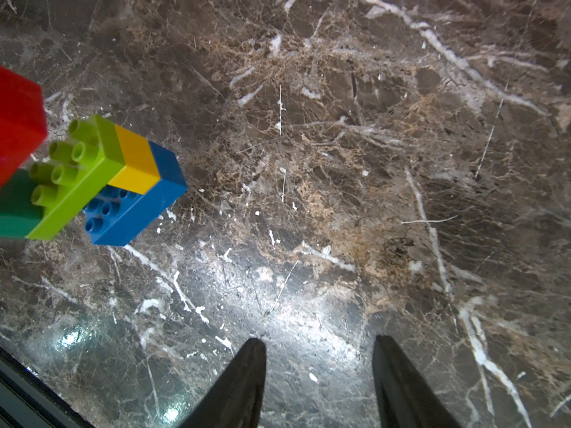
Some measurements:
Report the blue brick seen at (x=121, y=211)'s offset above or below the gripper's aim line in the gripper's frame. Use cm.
Move 2.3 centimetres up.
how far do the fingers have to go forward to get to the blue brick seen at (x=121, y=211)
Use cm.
Something like 6.8 centimetres.
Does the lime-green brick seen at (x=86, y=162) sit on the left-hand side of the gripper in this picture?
Yes.
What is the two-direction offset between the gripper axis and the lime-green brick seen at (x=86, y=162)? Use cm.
You'd move 11.4 centimetres left and 5.6 centimetres up.
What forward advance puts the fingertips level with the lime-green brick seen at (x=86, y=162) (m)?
Estimated 0.051 metres.
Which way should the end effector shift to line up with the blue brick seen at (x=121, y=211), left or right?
left
